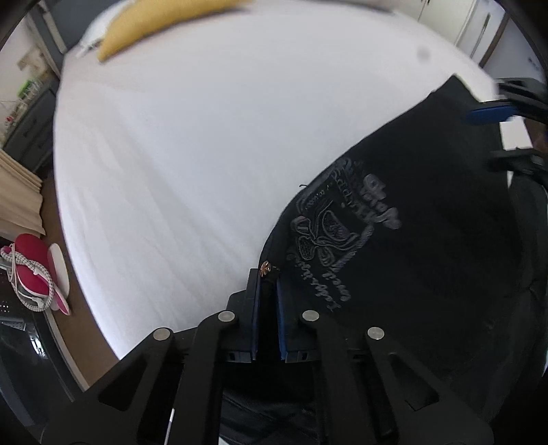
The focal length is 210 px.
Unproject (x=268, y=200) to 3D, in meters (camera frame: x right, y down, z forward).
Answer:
(0.000, -0.019, 0.153)

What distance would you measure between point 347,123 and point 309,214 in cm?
11.0

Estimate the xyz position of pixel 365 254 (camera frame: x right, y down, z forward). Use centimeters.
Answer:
(7.4, 2.2, 14.8)

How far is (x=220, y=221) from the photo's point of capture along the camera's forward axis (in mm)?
147

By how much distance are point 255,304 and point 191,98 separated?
0.696ft

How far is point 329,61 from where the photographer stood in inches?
8.86

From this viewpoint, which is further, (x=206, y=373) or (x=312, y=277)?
(x=312, y=277)

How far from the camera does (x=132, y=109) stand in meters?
0.187

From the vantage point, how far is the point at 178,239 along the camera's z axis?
0.465 feet

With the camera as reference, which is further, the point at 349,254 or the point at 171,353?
the point at 349,254

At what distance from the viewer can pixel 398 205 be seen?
14.8cm

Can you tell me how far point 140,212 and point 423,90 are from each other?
1.425ft

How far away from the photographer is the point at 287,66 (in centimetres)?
21.3

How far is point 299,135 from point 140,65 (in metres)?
0.308

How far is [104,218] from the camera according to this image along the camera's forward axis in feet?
0.491

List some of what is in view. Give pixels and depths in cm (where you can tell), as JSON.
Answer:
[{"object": "red shoe", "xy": [31, 270]}, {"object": "white bed sheet", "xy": [206, 154], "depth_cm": 16.5}]

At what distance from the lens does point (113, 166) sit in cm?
16.2

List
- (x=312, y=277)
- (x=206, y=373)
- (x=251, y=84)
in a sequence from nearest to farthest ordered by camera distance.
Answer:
(x=206, y=373) → (x=312, y=277) → (x=251, y=84)
